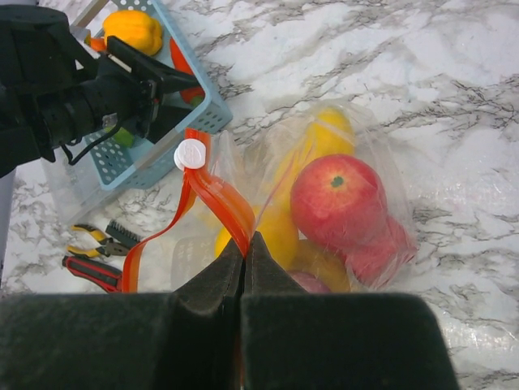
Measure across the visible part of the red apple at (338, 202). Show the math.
Physical size ~ 7.6 cm
Opposite edges: (338, 154), (338, 247)
Size in pixels = 247 - 154 = 93 px
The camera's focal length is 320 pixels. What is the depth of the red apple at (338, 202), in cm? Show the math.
Depth = focal length * physical size / size in pixels = 320 * 7.6 / 93 = 26.2 cm
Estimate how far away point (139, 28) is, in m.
0.491
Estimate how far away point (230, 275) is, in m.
0.093
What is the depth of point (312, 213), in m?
0.257
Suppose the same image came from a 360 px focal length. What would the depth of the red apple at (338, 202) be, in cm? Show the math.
Depth = focal length * physical size / size in pixels = 360 * 7.6 / 93 = 29.4 cm
